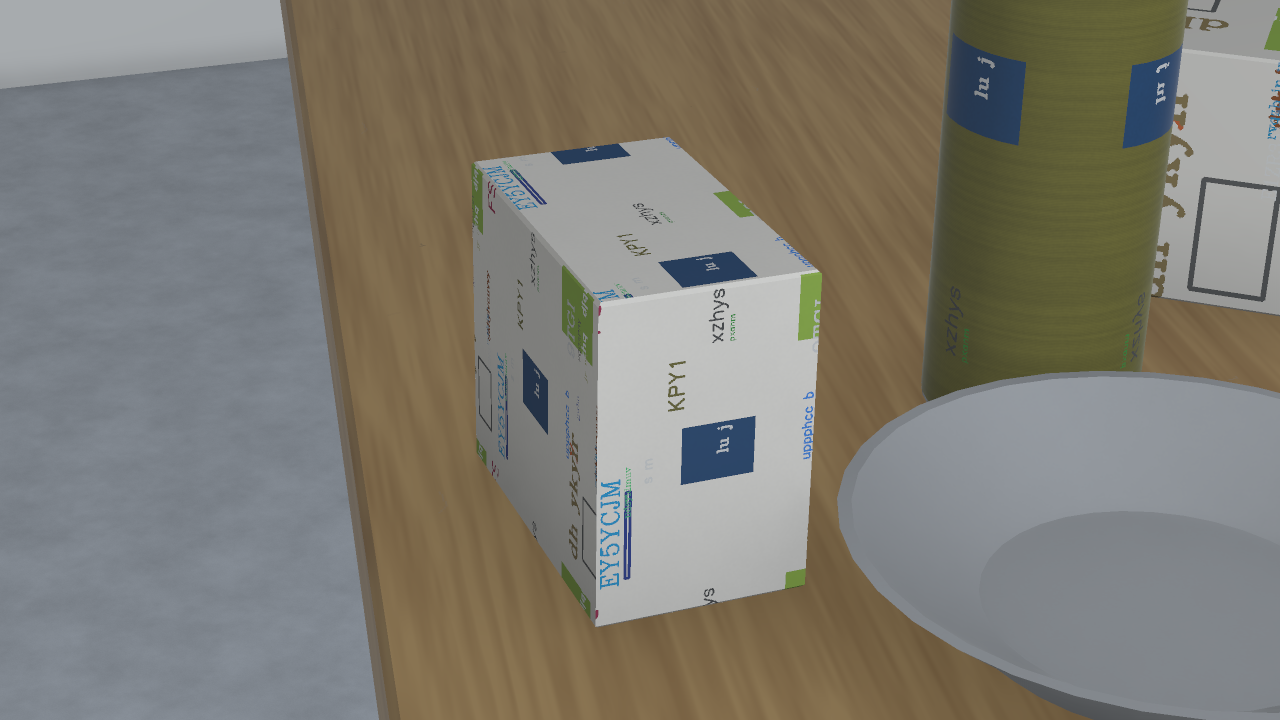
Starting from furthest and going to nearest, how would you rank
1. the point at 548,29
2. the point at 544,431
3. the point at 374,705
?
the point at 374,705 → the point at 548,29 → the point at 544,431

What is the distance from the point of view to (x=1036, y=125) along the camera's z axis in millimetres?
515

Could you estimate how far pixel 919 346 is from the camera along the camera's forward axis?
60.5 cm

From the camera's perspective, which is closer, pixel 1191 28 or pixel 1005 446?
pixel 1005 446

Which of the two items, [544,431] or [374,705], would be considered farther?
[374,705]

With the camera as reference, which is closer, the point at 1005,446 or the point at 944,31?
the point at 1005,446

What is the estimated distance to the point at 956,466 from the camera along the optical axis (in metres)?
0.516

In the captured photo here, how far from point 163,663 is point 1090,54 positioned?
1.434 m

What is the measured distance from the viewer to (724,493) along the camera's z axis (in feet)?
1.570

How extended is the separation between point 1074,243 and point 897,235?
147 millimetres

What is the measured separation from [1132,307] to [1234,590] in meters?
0.080

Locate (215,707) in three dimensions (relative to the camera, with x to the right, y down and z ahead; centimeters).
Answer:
(-32.6, 26.7, 177.1)

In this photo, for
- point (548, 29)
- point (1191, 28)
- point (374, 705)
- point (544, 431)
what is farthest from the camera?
point (374, 705)

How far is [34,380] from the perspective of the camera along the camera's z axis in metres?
2.258

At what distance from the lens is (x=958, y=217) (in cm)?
53.7

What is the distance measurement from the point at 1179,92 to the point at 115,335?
1.870 meters

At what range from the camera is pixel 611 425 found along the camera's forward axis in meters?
0.461

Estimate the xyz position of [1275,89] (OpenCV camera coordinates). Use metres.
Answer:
(0.165, -0.070, 0.599)

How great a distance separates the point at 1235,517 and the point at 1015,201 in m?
0.086

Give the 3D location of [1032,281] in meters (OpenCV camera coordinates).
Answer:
(0.090, -0.018, 0.531)

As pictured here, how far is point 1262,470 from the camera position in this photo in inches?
20.54

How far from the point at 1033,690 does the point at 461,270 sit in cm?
24.5

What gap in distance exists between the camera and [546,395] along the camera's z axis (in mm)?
489
